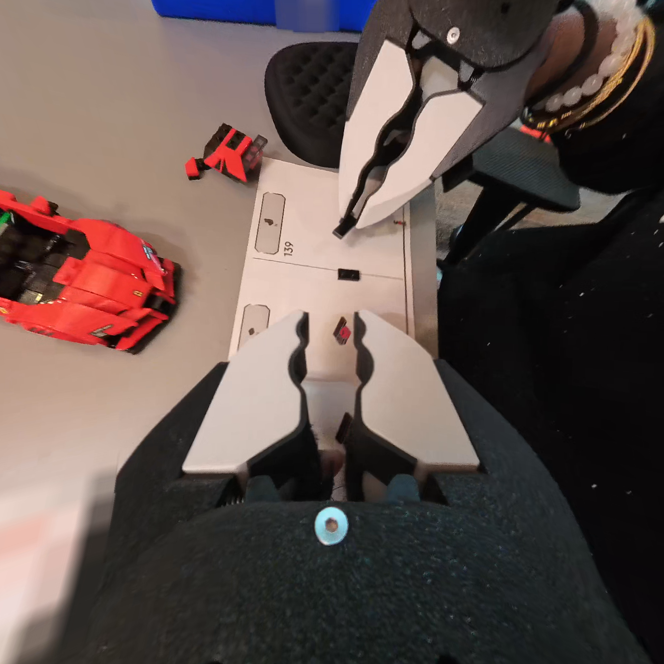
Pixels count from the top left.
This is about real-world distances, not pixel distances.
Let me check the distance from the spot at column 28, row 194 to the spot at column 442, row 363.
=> 27.2 cm
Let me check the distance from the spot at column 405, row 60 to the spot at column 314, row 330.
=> 16.0 cm
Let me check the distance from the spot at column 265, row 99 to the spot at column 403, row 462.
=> 30.4 cm
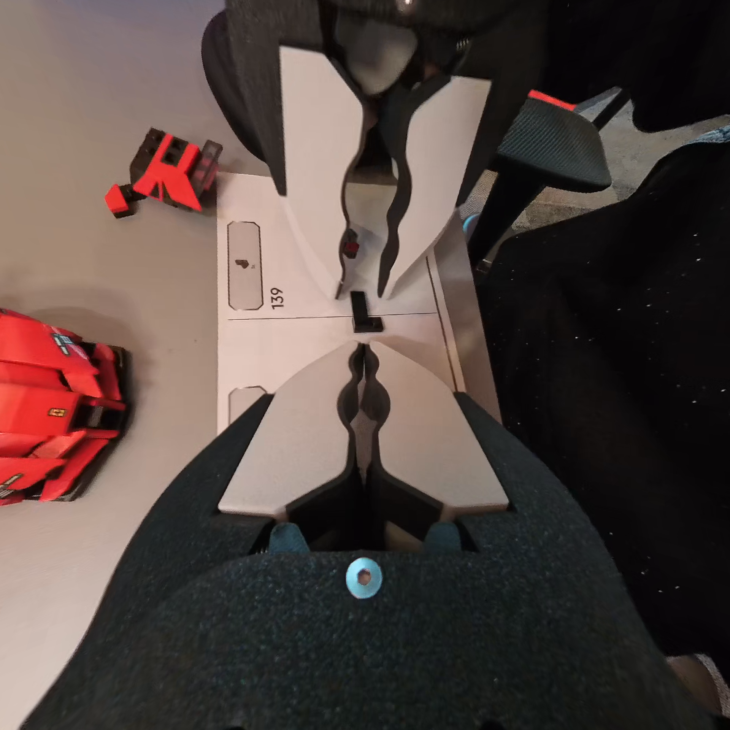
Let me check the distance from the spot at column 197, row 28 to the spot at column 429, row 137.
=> 21.7 cm
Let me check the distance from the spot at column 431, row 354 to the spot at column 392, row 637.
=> 14.1 cm
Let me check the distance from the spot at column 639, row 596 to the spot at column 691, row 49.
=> 33.1 cm
